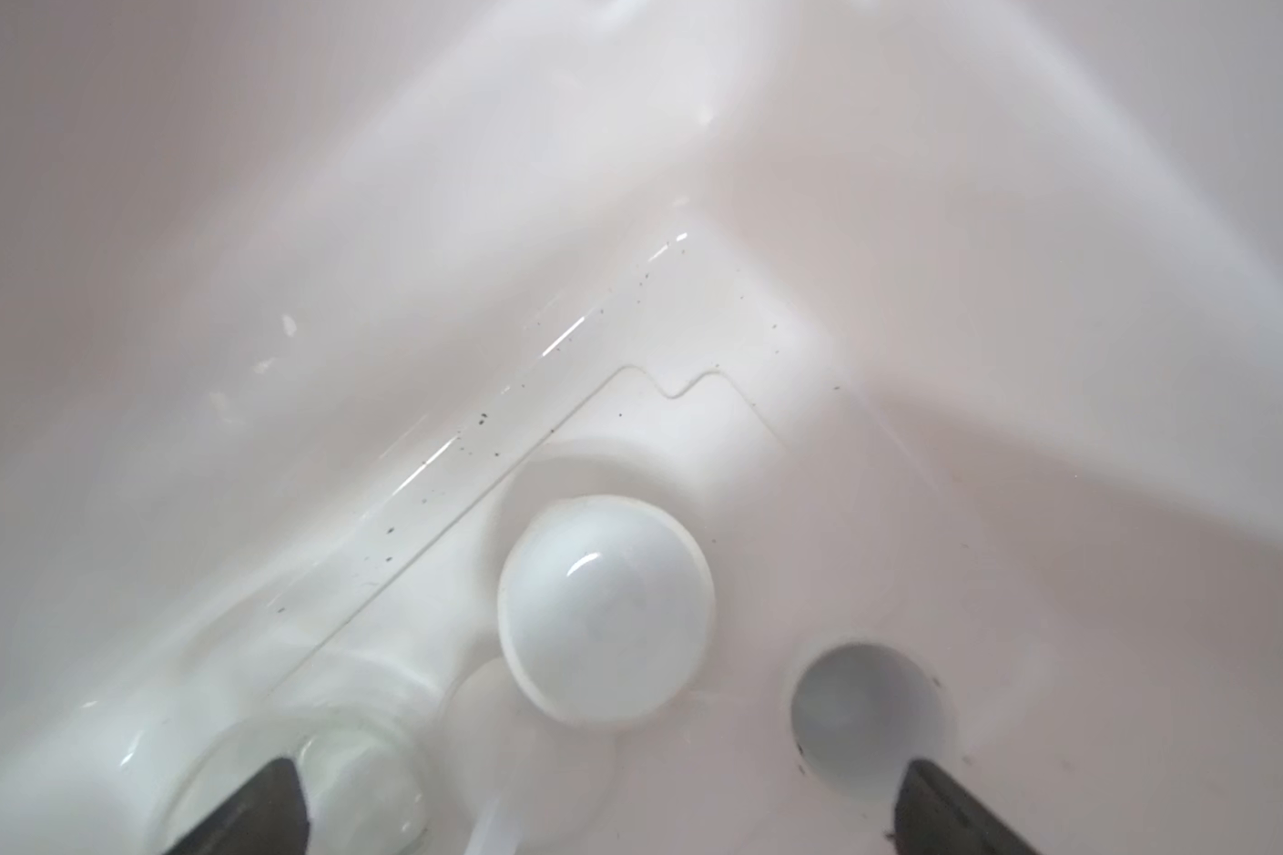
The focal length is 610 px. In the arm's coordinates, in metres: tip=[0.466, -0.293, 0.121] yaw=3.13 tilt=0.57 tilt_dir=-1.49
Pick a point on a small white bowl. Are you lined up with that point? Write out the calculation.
Small white bowl: at (608, 585)
Spot straight below the gripper: (608, 643)
Error right in the image ≈ 0.001 m
Error up in the image ≈ 0.018 m
Image right, in the arm's axes = (cos(yaw), sin(yaw)) = (cos(3.13), sin(3.13)) = (-1.000, 0.012)
Image up, in the arm's axes = (-sin(yaw), cos(yaw)) = (-0.012, -1.000)
Move = error right × image right + error up × image up = 0.001 × (-1.000, 0.012) + 0.018 × (-0.012, -1.000) = (-0.001, -0.018) m
New position = tip + move = (0.466, -0.293) + (-0.001, -0.018) = (0.465, -0.311) m
Distance to move = √((-0.001)² + (-0.018)²) = 0.018 m
Lined up (within 0.02 m)? 0.018 < 0.02, so yes
